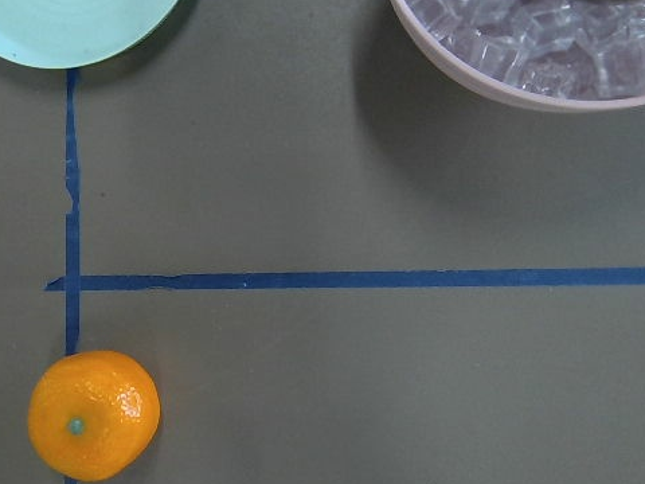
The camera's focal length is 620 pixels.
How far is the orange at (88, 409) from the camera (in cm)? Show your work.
Physical size ≈ 7.1 cm
Edges: (48, 369), (136, 458)
Apparent size = √((136 − 48)² + (458 − 369)²) = 125 px
Distance = focal length × physical size ÷ apparent size = 620 × 7.1 ÷ 125 = 35.2 cm
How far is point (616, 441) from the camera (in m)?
0.35
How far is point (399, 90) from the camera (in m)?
0.38
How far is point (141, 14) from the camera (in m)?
0.40
